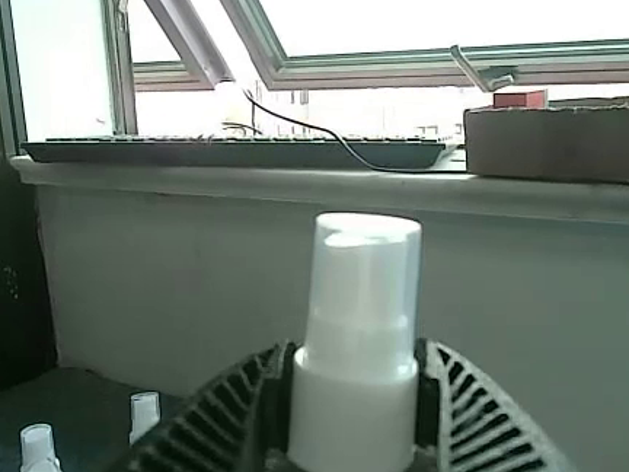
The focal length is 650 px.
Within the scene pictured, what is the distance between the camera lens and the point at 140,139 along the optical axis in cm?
66.7

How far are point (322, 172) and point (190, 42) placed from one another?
68.7 cm

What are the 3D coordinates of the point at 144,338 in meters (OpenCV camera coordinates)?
(-0.194, 0.118, 0.771)

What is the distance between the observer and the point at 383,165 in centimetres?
54.8

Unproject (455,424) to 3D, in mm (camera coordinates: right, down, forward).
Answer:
(22, 30, 103)

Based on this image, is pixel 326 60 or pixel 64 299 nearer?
pixel 64 299

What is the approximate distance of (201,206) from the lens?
26.73 inches

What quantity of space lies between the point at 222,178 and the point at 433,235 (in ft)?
0.682

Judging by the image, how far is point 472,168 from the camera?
0.493 metres

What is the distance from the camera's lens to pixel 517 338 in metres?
0.535

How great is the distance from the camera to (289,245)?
0.634m

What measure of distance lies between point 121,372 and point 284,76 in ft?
1.755

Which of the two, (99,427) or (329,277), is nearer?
(329,277)

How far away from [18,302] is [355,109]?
0.551 metres

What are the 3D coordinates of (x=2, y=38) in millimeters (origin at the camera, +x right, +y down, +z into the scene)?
(-350, -222, 768)

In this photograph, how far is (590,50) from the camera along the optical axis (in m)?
0.826

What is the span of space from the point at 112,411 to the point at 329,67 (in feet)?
1.937

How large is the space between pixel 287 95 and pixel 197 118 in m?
0.208

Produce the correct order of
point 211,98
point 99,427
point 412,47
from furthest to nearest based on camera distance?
point 211,98 > point 412,47 > point 99,427

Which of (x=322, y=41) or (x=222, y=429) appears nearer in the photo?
(x=222, y=429)

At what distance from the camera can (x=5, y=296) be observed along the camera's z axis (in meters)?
0.807

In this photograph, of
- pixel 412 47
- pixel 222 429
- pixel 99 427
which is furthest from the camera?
pixel 412 47

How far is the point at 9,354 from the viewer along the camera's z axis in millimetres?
816
